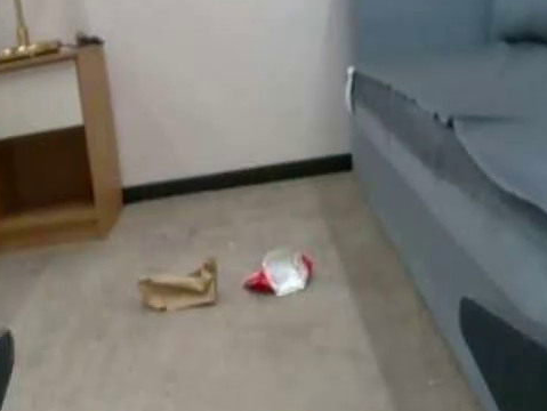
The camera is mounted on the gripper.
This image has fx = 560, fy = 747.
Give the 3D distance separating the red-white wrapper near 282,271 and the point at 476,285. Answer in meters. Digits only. 0.562
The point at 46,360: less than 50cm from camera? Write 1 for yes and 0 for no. 0
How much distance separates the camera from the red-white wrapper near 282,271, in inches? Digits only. 50.1
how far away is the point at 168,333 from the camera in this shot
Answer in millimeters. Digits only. 1139
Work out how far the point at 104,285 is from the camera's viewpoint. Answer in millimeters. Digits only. 1387
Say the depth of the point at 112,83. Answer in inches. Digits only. 76.3
